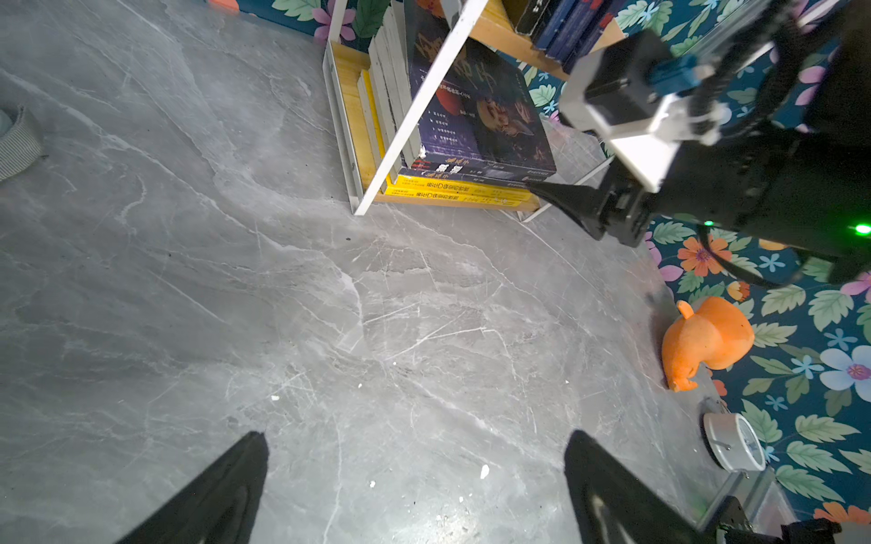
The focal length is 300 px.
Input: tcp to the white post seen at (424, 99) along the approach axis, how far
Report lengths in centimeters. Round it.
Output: That'd be 18 centimeters.
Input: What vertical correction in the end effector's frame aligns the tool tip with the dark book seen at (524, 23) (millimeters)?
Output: In the gripper's frame, the vertical correction needed to align with the dark book seen at (524, 23) is 133 millimeters up.
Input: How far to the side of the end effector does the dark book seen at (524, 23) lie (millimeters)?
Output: 68 millimeters right to line up with the dark book seen at (524, 23).
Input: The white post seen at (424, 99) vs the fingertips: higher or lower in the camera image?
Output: In the camera image, the white post seen at (424, 99) appears higher than the fingertips.
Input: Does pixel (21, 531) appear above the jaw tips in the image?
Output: No.
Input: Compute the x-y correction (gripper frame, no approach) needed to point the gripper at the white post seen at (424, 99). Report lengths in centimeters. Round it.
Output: To center the white post seen at (424, 99) on the tool axis, the gripper moves 1 centimeter right and 10 centimeters up.
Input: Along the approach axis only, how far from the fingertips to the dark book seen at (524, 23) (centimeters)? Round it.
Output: It's 17 centimeters.
